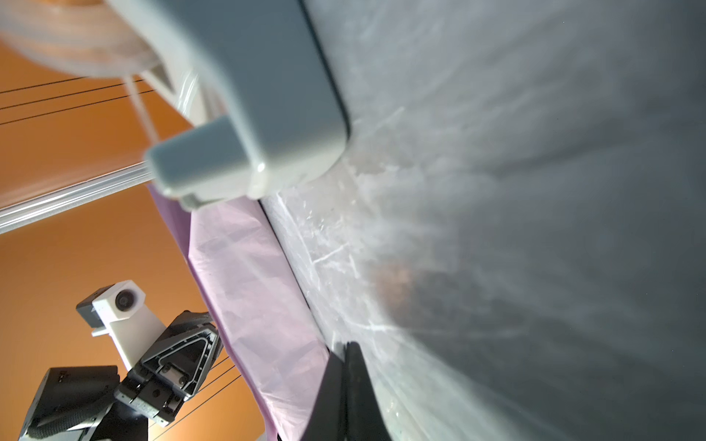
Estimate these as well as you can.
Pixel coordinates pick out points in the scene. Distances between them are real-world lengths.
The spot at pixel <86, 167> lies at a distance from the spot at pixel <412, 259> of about 93.1 cm.
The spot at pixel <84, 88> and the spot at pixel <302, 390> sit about 60.1 cm from each other.
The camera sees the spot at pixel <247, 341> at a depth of 23.0 cm.
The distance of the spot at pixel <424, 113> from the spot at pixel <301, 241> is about 13.6 cm.
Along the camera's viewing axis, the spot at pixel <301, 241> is 16.8 cm out.
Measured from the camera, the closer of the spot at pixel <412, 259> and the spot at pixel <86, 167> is the spot at pixel <412, 259>.
